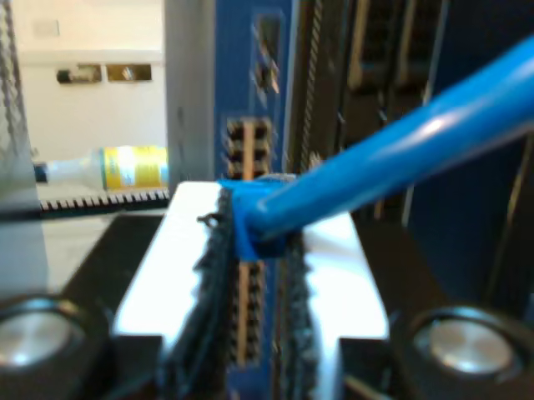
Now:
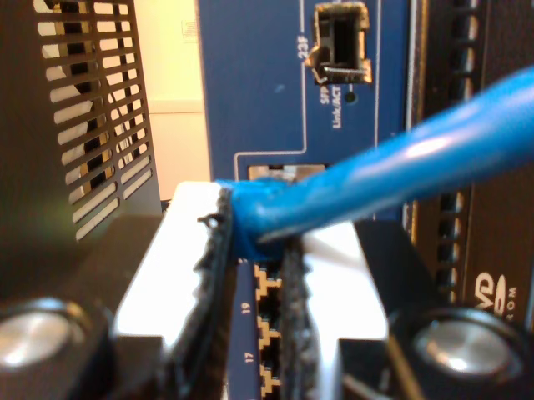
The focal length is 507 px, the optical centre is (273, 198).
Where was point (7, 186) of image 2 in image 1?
out of view
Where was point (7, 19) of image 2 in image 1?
out of view
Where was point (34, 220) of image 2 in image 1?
out of view
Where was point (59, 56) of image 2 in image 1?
out of view
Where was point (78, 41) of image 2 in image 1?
out of view
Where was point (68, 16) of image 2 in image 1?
out of view
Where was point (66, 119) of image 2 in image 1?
out of view
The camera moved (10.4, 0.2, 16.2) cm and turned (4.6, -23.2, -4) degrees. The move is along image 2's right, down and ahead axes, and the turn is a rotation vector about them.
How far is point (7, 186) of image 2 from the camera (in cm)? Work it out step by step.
Match in image 1: out of view, so can't triangulate
Depth by eye ≈ 29.6 cm
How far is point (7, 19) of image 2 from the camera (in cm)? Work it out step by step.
Match in image 1: out of view, so can't triangulate
Depth by eye ≈ 29.1 cm
